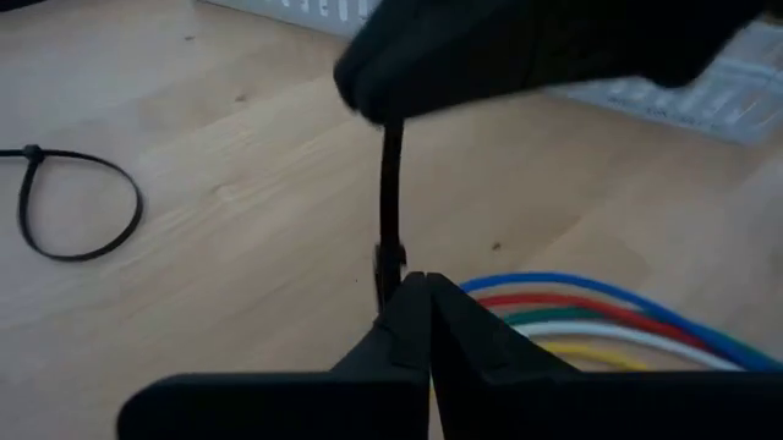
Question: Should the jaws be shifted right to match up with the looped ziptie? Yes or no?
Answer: no

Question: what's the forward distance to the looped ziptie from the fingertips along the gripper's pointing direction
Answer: around 3.5 inches

